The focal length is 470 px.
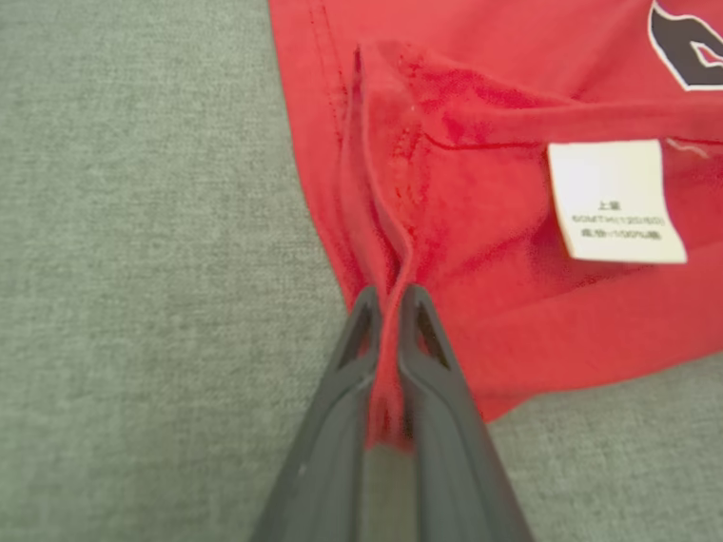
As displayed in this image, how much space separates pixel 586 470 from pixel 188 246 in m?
0.096

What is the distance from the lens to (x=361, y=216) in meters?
0.106

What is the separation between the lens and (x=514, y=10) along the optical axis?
0.518 ft

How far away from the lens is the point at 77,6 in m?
0.138

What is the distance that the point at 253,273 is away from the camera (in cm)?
10.2

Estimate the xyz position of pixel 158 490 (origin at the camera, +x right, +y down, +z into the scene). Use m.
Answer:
(-0.037, 0.039, 0.085)

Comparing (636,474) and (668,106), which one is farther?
(668,106)

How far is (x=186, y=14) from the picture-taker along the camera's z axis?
0.139 m

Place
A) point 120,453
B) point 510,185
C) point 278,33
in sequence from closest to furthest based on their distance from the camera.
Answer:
1. point 120,453
2. point 510,185
3. point 278,33

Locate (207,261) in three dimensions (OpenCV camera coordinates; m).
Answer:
(-0.034, -0.002, 0.103)

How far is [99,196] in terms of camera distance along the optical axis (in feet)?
0.353

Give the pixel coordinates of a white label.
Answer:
(615, 200)

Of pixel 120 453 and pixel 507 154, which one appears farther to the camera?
pixel 507 154

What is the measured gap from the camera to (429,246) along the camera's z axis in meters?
0.106

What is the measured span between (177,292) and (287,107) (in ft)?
0.188

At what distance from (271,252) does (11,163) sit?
66mm

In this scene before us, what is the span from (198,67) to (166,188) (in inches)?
1.65

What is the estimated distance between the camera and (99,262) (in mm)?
101
